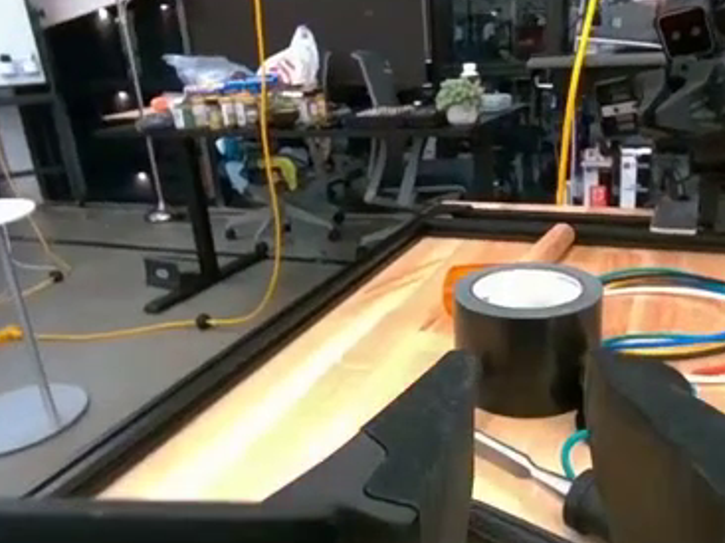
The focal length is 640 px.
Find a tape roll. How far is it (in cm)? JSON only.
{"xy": [541, 325], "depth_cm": 40.3}
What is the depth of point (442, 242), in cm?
79.7
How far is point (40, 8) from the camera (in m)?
4.22
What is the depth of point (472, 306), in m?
0.42
